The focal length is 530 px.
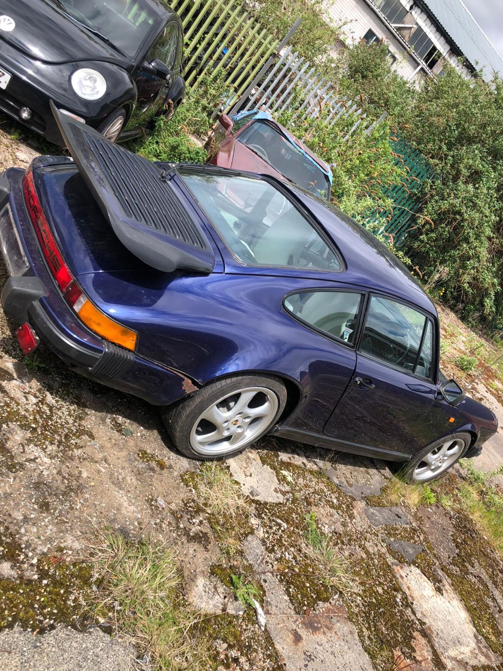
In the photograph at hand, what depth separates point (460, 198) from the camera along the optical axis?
1040 centimetres

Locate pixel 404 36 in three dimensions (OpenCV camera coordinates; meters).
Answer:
(10.21, -19.89, 35.79)

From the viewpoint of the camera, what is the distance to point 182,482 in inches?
112

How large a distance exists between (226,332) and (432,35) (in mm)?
42459

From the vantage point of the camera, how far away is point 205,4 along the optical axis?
8699 millimetres

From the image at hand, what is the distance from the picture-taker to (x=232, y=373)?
2.73 m

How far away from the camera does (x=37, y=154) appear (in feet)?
16.2

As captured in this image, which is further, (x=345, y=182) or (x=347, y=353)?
(x=345, y=182)

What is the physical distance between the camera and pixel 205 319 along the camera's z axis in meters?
2.61

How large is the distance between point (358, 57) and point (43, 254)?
73.7ft

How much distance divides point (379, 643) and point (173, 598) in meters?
1.33

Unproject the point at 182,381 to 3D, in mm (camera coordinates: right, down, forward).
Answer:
(-342, 227, 2655)

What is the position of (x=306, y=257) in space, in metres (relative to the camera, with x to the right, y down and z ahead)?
(0.33, -0.48, 3.27)

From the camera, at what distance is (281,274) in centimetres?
298

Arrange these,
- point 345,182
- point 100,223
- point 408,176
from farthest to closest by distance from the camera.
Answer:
1. point 408,176
2. point 345,182
3. point 100,223

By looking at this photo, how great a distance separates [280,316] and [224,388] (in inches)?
20.0

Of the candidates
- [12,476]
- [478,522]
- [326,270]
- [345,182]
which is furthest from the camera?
[345,182]

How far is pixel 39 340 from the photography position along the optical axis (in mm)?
2484

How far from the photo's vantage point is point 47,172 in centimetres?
302

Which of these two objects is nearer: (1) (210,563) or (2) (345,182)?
(1) (210,563)

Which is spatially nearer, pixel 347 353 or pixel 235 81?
pixel 347 353

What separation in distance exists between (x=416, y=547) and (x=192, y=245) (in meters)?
2.78

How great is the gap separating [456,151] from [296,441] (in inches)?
366
